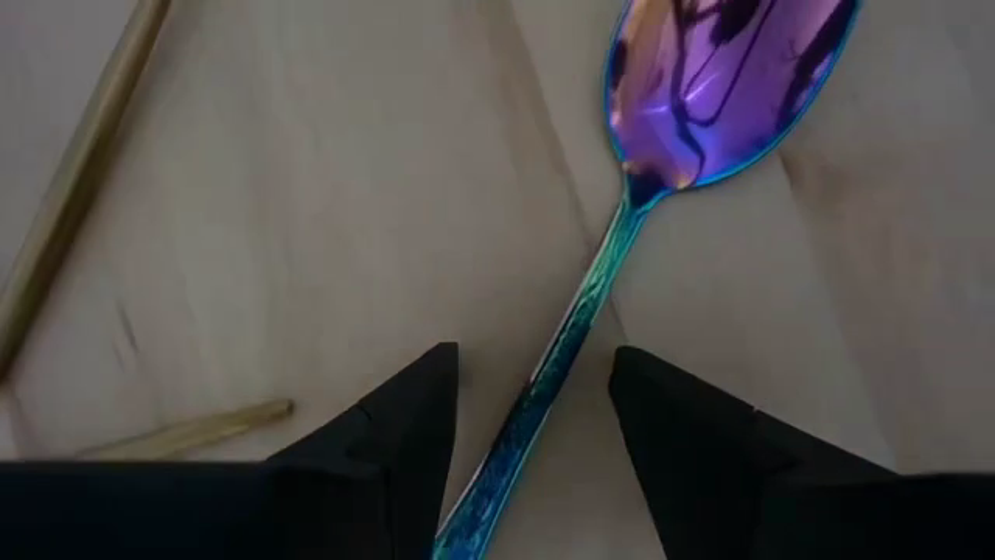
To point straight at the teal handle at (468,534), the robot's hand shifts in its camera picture down.
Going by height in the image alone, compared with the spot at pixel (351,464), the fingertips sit higher.
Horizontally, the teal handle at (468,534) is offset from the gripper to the left.
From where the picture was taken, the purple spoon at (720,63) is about 4 inches away.
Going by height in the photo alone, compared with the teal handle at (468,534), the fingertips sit higher.
